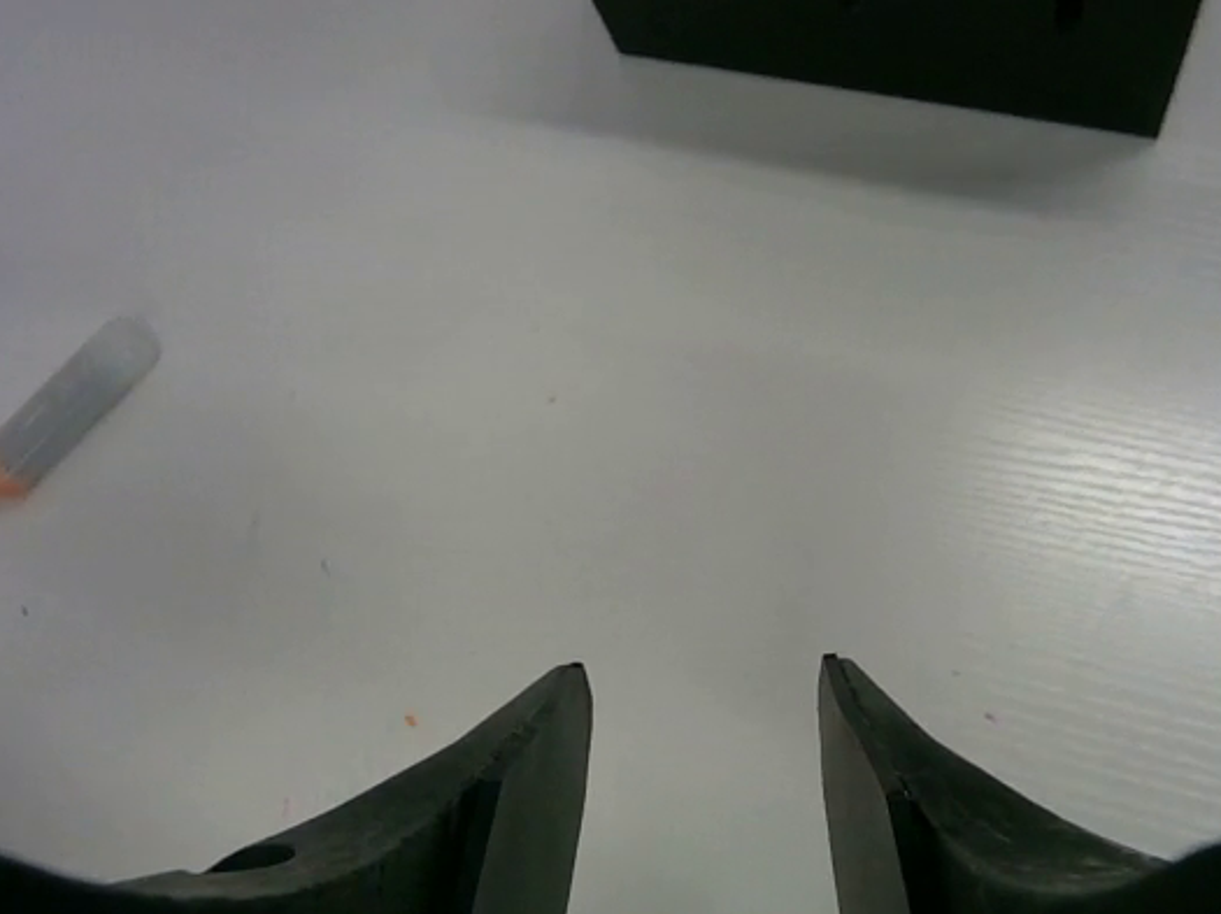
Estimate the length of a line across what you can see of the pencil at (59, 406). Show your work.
Real span ~ 2.4 cm
Endpoints: (39, 386), (85, 433)
Apparent span = sqrt((85 - 39)**2 + (433 - 386)**2) = 66 px
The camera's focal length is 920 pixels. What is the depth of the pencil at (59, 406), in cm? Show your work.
Distance from the camera = focal length * real span / apparent span = 920 * 2.4 / 66 = 33.5 cm
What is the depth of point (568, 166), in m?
0.32
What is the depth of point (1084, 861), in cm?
7.0
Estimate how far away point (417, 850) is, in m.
0.08
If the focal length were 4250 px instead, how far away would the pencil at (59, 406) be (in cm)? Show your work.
Distance from the camera = focal length * real span / apparent span = 4250 * 2.4 / 66 = 154.5 cm
